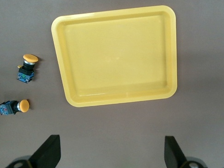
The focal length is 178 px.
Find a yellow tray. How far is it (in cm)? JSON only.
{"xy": [121, 56], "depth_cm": 52.4}
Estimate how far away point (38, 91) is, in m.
0.55
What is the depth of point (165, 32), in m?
0.50
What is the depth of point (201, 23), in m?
0.50
